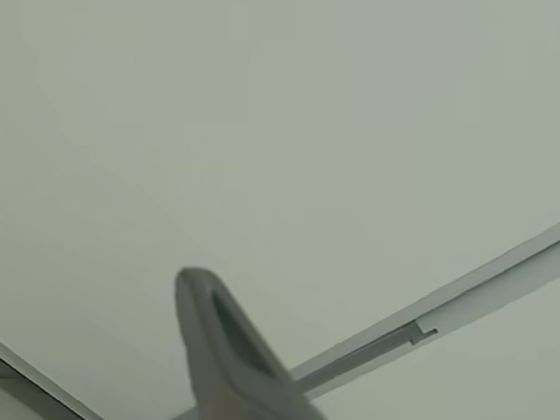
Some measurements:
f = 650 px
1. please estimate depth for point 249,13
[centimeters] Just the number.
63.5
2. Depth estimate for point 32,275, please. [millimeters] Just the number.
737
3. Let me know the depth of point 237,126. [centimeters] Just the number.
69.6
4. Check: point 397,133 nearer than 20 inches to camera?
no
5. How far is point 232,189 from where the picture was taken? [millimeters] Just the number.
735
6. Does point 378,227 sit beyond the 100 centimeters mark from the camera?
no
